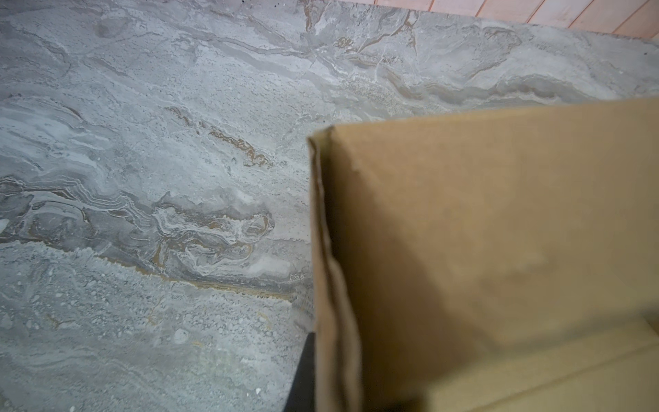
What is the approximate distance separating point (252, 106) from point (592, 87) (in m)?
0.429

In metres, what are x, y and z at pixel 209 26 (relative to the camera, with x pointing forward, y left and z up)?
(0.274, 0.134, 0.206)

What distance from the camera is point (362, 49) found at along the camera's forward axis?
28.4 centimetres

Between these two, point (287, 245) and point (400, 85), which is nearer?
point (287, 245)

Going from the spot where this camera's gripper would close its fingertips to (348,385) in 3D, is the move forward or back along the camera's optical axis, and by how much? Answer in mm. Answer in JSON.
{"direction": "back", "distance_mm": 26}

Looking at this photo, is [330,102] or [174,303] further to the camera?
[330,102]

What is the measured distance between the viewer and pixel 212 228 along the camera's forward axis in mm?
204

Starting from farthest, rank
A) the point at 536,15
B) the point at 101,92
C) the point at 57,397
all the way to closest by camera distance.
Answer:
the point at 536,15 > the point at 101,92 > the point at 57,397

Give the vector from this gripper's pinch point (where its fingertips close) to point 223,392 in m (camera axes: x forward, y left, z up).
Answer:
(0.075, 0.072, -0.073)

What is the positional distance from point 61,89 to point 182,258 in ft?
0.703

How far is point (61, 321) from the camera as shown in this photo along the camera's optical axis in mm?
174

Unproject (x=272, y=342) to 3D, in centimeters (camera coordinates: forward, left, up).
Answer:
(18.2, 4.0, -9.5)

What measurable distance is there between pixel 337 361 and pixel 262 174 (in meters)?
0.178

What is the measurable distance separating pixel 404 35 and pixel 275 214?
27.5 centimetres

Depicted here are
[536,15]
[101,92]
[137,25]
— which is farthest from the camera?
[536,15]

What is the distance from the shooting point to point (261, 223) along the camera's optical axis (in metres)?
0.209

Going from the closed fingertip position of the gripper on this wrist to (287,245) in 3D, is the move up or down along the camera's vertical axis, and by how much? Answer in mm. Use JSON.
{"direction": "up", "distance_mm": 23}

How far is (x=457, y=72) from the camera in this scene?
0.936 ft

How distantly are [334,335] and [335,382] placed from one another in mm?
35

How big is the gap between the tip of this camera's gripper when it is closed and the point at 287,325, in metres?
0.102

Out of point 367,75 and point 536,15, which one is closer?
point 367,75

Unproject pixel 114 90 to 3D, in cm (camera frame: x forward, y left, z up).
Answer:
(23.7, 21.3, 11.7)

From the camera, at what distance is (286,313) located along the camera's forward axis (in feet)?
0.619

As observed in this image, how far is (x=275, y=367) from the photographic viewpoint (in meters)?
0.177

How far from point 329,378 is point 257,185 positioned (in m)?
0.169

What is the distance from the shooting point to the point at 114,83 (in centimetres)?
23.9

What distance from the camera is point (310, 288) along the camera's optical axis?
19.6 centimetres
